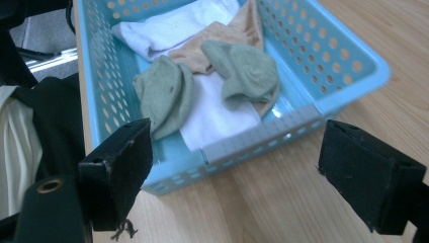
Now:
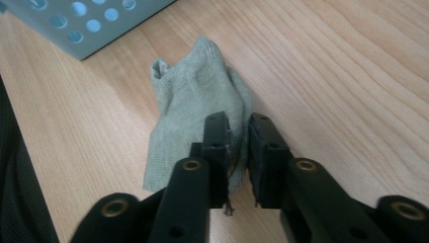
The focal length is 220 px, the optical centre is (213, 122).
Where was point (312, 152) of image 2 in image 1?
out of view
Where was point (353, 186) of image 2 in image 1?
out of view
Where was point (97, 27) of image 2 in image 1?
[181, 182]
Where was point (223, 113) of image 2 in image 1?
out of view
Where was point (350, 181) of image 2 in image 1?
out of view
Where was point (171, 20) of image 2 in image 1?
[239, 179]
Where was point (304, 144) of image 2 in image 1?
out of view
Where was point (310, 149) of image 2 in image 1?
out of view
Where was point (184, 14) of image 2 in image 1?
[251, 176]
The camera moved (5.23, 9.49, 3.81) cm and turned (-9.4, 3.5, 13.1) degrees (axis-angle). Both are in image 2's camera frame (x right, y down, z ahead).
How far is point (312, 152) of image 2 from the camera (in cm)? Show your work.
In image 1: out of view, so can't triangulate
Estimated depth ~ 13.0 cm
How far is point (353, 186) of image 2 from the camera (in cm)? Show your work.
In image 1: out of view, so can't triangulate
Estimated depth ~ 12.2 cm
